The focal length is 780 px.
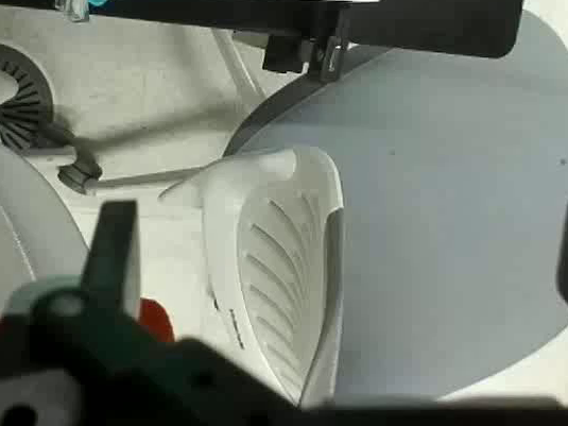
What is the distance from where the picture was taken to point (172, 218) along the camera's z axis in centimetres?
143.1

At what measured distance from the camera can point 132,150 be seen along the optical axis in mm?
1355

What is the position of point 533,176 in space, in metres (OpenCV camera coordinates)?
(0.299, -0.046, 0.971)

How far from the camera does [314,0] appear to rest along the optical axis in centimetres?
56.3

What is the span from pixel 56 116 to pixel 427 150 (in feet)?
2.224

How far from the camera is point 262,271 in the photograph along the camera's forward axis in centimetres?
71.4

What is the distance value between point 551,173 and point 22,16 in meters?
0.833

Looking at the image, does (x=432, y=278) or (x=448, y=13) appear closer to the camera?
(x=448, y=13)

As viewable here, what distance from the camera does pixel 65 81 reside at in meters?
1.280

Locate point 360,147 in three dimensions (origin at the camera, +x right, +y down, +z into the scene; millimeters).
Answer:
(85, -75, 887)

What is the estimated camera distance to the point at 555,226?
3.308 feet

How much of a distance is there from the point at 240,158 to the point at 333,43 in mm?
206

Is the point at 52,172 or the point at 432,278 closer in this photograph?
the point at 432,278

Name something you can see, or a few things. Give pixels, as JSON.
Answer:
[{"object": "cloth", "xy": [154, 321]}]

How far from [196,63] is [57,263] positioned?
84.7 centimetres

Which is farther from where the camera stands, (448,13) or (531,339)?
(531,339)

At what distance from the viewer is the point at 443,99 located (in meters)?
0.897

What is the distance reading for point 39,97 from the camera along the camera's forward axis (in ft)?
4.145
